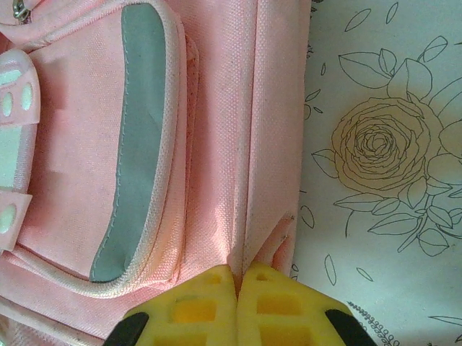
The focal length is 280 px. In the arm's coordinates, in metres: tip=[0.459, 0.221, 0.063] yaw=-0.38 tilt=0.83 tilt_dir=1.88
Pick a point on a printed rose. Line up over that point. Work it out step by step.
Printed rose: at (385, 140)
Going straight down, the gripper lands at: (293, 261)
Offset right in the image ≈ 0.044 m
Offset up in the image ≈ 0.050 m
Image right, in the arm's axes = (cos(yaw), sin(yaw)) = (cos(-0.38), sin(-0.38)) = (0.929, -0.371)
Image up, in the arm's axes = (-sin(yaw), cos(yaw)) = (0.371, 0.929)
Move = offset right · image right + offset up · image up = 0.044 · (0.929, -0.371) + 0.050 · (0.371, 0.929) = (0.059, 0.030) m
New position = tip + move = (0.459, 0.221) + (0.059, 0.030) = (0.518, 0.251) m
Distance to move = √(0.059² + 0.030²) = 0.066 m
Already lined up (within 0.02 m)? 0.066 ≥ 0.02, so no
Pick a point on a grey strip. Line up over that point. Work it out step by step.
Grey strip: at (143, 36)
Going straight down, the gripper lands at: (293, 261)
Offset right in the image ≈ -0.020 m
Offset up in the image ≈ 0.083 m
Image right, in the arm's axes = (cos(yaw), sin(yaw)) = (cos(-0.38), sin(-0.38)) = (0.929, -0.371)
Image up, in the arm's axes = (-sin(yaw), cos(yaw)) = (0.371, 0.929)
Move = offset right · image right + offset up · image up = -0.020 · (0.929, -0.371) + 0.083 · (0.371, 0.929) = (0.012, 0.085) m
New position = tip + move = (0.459, 0.221) + (0.012, 0.085) = (0.471, 0.306) m
Distance to move = √(0.012² + 0.085²) = 0.086 m
Already lined up (within 0.02 m)? 0.086 ≥ 0.02, so no
